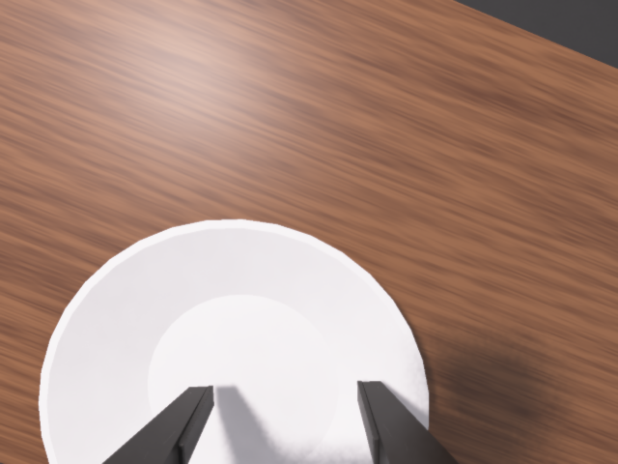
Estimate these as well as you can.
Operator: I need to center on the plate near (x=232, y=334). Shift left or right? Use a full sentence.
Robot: The lateral correction needed for the plate near (x=232, y=334) is to the left.
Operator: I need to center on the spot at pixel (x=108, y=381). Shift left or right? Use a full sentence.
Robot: The lateral correction needed for the spot at pixel (x=108, y=381) is to the left.
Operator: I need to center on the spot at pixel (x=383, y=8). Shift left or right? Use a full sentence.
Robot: The lateral correction needed for the spot at pixel (x=383, y=8) is to the right.
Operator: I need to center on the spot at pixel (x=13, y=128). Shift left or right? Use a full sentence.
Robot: The lateral correction needed for the spot at pixel (x=13, y=128) is to the left.
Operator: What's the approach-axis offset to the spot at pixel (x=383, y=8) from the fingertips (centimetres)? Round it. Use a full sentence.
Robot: The forward offset of the spot at pixel (x=383, y=8) from the gripper's fingertips along the gripper's axis is 2 centimetres.
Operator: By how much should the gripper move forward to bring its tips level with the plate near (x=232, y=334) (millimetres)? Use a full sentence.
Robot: The forward distance from the fingertips along the gripper's axis to the plate near (x=232, y=334) is 15 millimetres.
